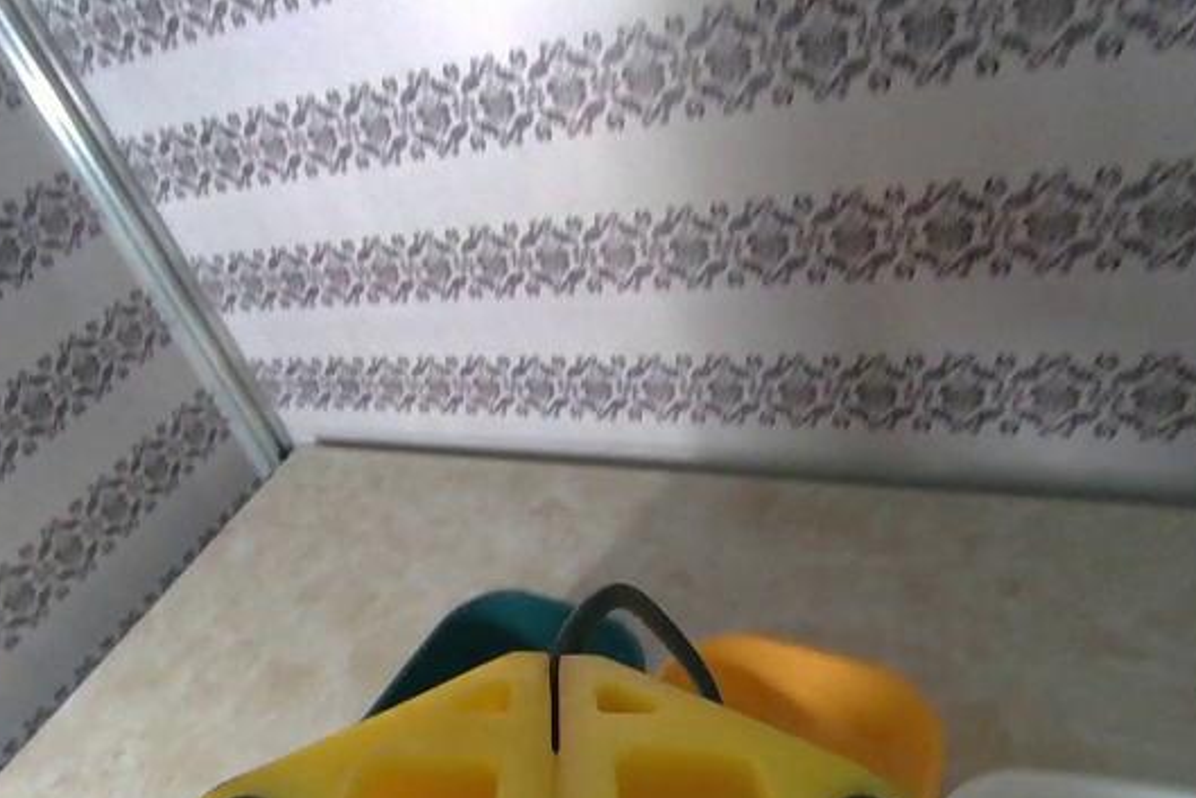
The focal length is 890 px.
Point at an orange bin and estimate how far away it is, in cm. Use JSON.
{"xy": [846, 706], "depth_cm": 51.3}
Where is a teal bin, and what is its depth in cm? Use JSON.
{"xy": [500, 622], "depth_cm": 64.0}
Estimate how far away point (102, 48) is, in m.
0.80
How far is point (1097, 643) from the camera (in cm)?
52.8
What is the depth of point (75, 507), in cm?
87.0
